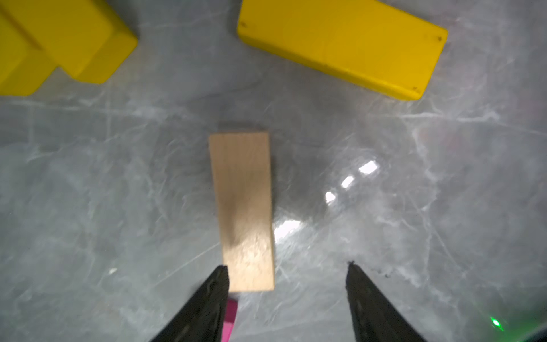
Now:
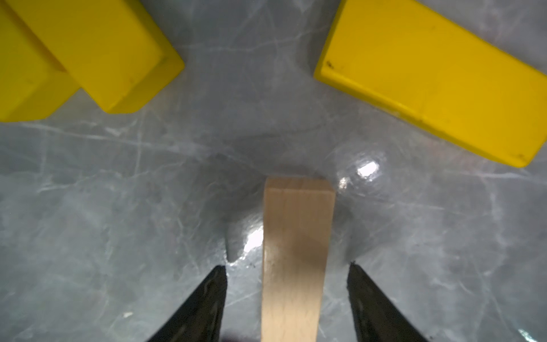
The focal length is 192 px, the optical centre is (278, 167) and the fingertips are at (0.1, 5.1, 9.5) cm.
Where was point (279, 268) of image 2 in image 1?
[231, 206]
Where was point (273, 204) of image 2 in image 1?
[216, 149]
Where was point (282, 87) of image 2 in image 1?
[220, 53]
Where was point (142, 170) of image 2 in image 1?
[113, 134]
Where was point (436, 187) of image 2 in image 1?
[363, 130]
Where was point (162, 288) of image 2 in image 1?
[140, 243]
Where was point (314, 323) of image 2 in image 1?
[269, 258]
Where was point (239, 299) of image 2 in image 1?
[207, 249]
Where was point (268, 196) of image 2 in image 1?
[212, 142]
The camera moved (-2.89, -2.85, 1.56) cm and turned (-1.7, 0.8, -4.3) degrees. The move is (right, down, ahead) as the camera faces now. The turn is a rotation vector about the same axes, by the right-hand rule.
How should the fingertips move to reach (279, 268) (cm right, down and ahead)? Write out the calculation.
In image 1: (231, 206)
Lens distortion: small
Without the rotation = (231, 206) rotated by (1.7, -0.8, 4.3) degrees = (226, 197)
Shift in y = 197 - 268 = -71 px
Pixels from centre = 197 - 167 = 30 px
Depth = (focal length · move down - pixels from centre · move ahead) / shift = (192 · (-2.85) - 30 · 1.56) / (-71) = (-547.2 - 46.8) / (-71) = -594 / (-71) = 8.4 cm
Right of the camera ≈ 0.0 cm
Down from the camera ≈ 4.1 cm
From the fingertips = (right, down, depth) - fingertips = (0.0, 4.1, 8.4) - (0.1, 5.1, 9.5) = (-0.1, -1.0, -1.1) cm
Would closing now pinch that exact spot? maybe
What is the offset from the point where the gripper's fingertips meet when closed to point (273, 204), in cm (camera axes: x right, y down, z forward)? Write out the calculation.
In image 1: (216, 149)
Lens distortion: small
Without the rotation = (216, 149) rotated by (1.7, -0.8, 4.3) degrees = (215, 138)
Shift in y = 138 - 204 = -66 px
Pixels from centre = 138 - 167 = -29 px
Depth = (focal length · move down - pixels from centre · move ahead) / shift = (192 · (-2.85) - (-29) · 1.56) / (-66) = (-547.2 - (-45.24)) / (-66) = -501.96 / (-66) = 7.6 cm
Right of the camera = (x - centre x) · depth / focal length = (273 - 278) · 7.6 / 192 = -0.2 cm
Down from the camera = (y - centre y) · depth / focal length = (204 - 167) · 7.6 / 192 = 1.5 cm
From the fingertips = (right, down, depth) - fingertips = (-0.2, 1.5, 7.6) - (0.1, 5.1, 9.5) = (-0.3, -3.6, -1.9) cm
Would closing now pinch that exact spot? no
